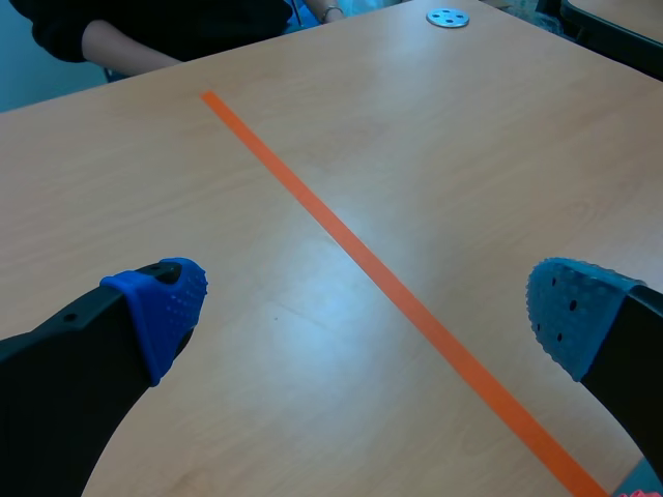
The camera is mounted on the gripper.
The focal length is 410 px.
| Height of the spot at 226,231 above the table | 0.0 centimetres |
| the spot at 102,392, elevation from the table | 22.6 centimetres |
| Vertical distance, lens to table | 30.5 centimetres |
